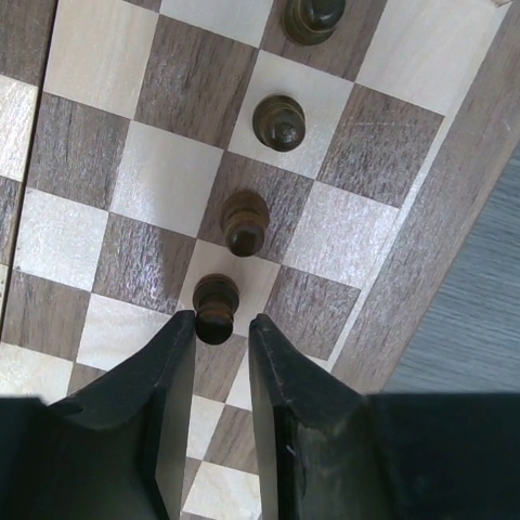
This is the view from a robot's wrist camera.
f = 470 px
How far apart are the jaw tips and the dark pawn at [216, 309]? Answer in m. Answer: Roughly 0.008 m.
